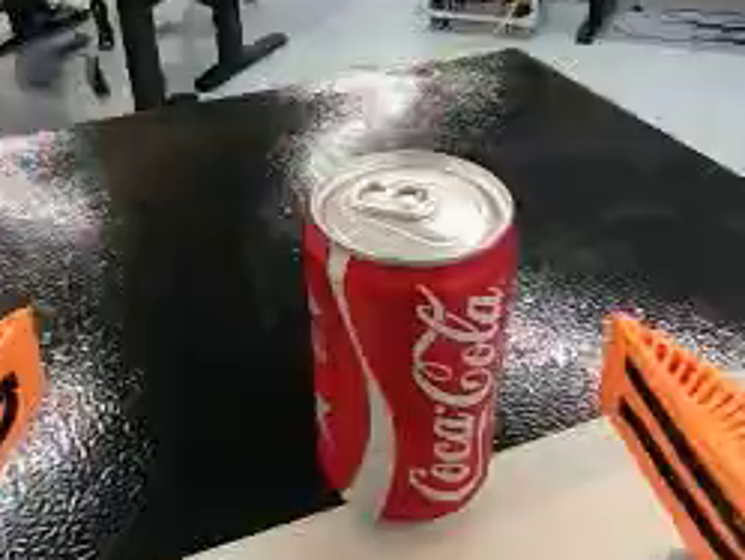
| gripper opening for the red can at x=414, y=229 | 2.0 inches |
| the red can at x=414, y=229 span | 4.3 inches |
